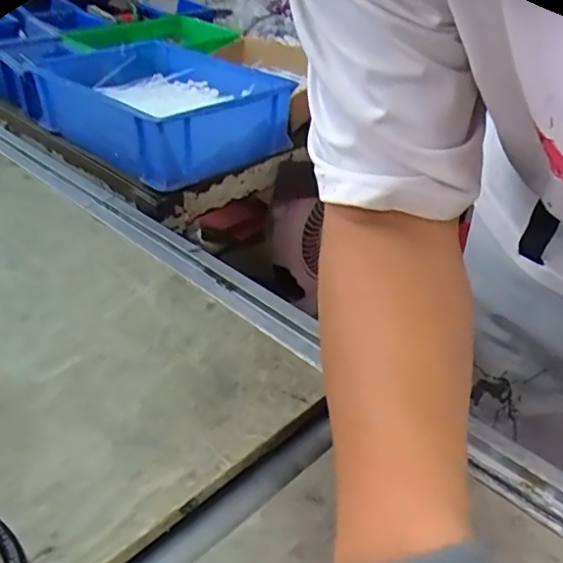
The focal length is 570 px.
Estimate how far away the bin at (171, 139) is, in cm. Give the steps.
Endpoints: (53, 126), (295, 83)
Real size ≈ 30.0 cm
Apparent size = √((295 − 53)² + (126 − 83)²) = 246 px
Distance from the camera = focal length × real size / apparent size = 570 × 30.0 / 246 = 69.5 cm
